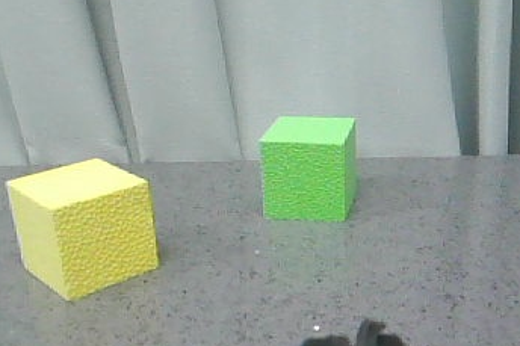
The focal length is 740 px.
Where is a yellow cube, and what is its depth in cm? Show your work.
Pixel: (85, 225)
Edge pixels: (18, 245), (153, 212)
Size in pixels = sqrt((153 - 18)^2 + (245 - 212)^2) = 139 px
Real size ≈ 8.8 cm
Depth = focal length * real size / size in pixels = 740 * 8.8 / 139 = 46.8 cm
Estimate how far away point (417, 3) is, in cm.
61.3
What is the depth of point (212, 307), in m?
0.427
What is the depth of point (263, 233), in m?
0.518
